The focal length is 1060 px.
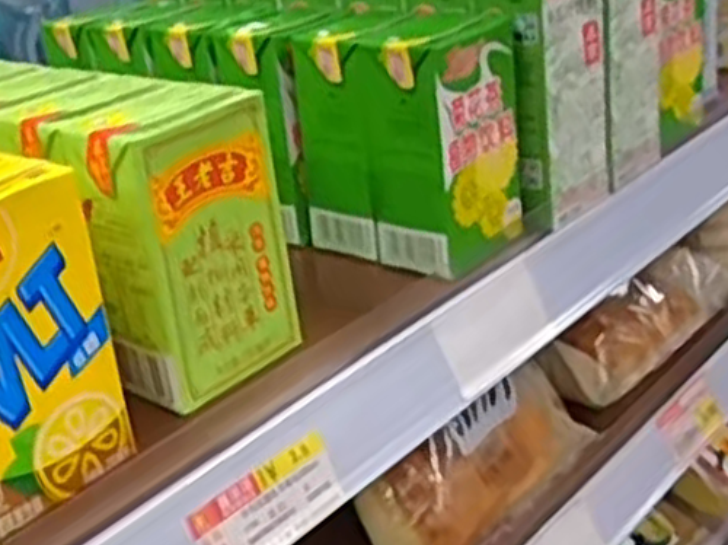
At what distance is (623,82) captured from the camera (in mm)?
555

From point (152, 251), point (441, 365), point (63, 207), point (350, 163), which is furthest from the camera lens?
point (350, 163)

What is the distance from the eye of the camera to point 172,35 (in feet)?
1.741

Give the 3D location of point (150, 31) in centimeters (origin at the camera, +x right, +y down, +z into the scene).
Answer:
(-11.0, -12.4, 54.1)

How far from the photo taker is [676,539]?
30.82 inches

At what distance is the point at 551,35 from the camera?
489mm

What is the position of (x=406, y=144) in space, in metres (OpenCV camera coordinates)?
(0.019, -0.056, 0.466)

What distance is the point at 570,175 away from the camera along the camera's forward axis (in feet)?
1.709

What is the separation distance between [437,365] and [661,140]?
0.237 metres

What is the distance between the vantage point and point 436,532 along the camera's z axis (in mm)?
530

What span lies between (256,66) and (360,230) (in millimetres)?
94

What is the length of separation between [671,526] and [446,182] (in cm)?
44.7

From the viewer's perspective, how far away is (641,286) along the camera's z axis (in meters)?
0.703

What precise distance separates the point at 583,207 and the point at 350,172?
12.3 centimetres

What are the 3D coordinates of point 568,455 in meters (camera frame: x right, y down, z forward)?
(0.118, 0.106, 0.612)

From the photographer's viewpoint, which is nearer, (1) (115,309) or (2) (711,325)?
(1) (115,309)

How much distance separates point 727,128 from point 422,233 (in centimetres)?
37.1

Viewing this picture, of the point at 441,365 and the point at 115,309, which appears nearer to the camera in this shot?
the point at 115,309

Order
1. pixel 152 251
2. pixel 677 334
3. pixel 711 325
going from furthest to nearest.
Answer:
pixel 711 325 > pixel 677 334 > pixel 152 251

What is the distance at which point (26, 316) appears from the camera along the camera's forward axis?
0.328 meters

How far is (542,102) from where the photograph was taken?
19.50 inches

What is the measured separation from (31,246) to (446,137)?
7.83 inches

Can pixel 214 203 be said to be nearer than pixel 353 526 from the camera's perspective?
Yes
